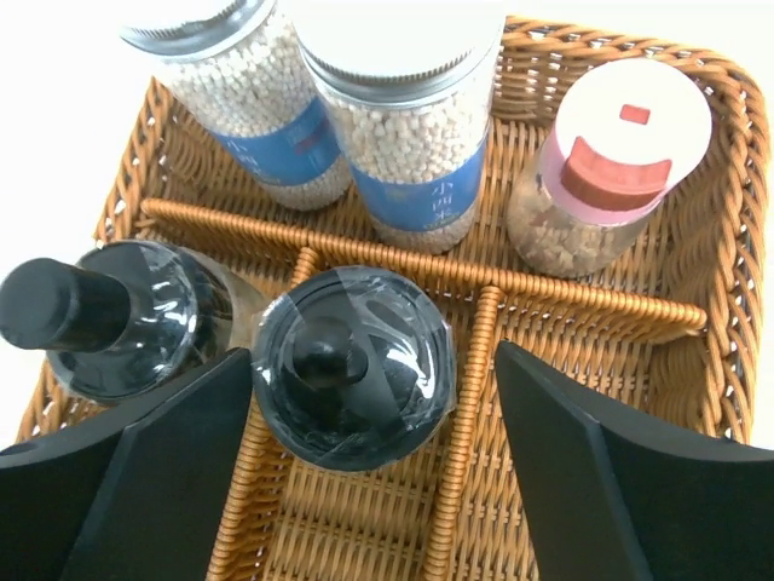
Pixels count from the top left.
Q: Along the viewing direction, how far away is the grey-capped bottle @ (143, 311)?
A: That's 14.7 centimetres.
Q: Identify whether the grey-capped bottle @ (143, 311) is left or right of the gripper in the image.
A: For the grey-capped bottle @ (143, 311), it's left.
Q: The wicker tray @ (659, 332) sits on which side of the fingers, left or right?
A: Right, that's it.
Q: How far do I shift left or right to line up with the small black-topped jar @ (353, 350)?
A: Best guess: 0.4 centimetres to the left.
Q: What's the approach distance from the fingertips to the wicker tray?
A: Still 3.9 centimetres.
